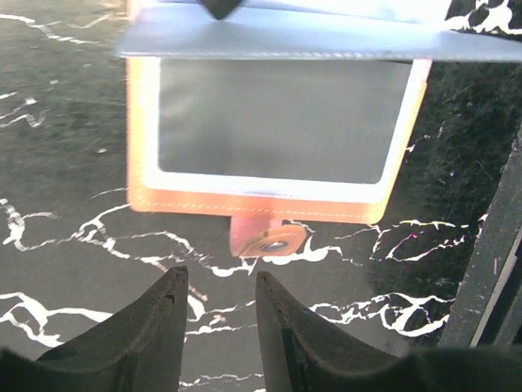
(1) Find the true width of the grey rectangle near (275, 120).
Solution: 4.3 cm.
(2) i need the depth for the grey rectangle near (275, 120)
Solution: 14.7 cm.
(3) What's the overall length of the grey rectangle near (275, 120)?
Solution: 8.6 cm.
